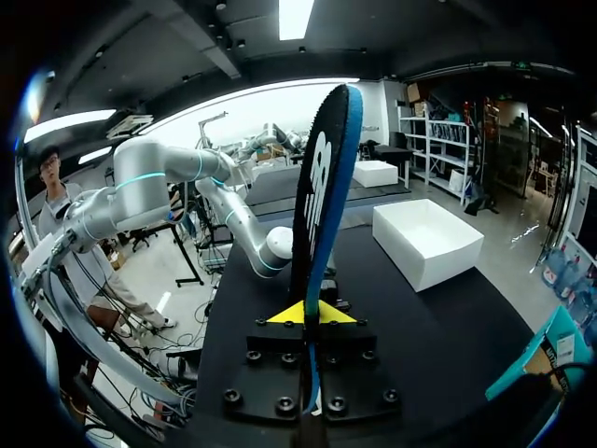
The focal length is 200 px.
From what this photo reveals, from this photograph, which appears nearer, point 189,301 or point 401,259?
point 401,259

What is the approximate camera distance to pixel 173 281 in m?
1.886

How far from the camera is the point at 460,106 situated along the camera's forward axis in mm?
2007

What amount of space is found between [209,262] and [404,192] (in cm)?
196.0

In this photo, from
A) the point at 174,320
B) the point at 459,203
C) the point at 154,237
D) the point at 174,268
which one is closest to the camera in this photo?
the point at 174,320

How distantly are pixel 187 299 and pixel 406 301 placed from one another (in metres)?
1.974

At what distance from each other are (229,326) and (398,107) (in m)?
5.373

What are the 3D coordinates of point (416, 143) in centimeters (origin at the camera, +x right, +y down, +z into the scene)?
(263.1, -219.5, 413.4)

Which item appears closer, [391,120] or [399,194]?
[399,194]

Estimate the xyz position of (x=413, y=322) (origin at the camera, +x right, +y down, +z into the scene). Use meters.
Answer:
(0.281, 0.258, 0.450)

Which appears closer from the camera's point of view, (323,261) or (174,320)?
(323,261)

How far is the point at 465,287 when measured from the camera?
500mm

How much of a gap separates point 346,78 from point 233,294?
4.917 meters

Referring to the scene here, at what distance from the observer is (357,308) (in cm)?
53.5

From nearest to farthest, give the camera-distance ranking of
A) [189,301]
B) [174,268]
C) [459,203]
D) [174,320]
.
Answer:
[174,320]
[189,301]
[174,268]
[459,203]

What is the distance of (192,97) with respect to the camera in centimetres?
328.9

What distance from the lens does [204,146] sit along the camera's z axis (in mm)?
1521

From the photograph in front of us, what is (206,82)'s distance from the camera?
3186 millimetres

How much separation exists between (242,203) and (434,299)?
70.2 cm

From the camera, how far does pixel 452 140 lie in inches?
99.97

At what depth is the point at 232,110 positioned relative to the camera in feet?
12.051

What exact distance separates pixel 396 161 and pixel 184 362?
396.8cm

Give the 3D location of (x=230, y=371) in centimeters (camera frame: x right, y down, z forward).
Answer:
(-21.2, 36.5, 37.7)
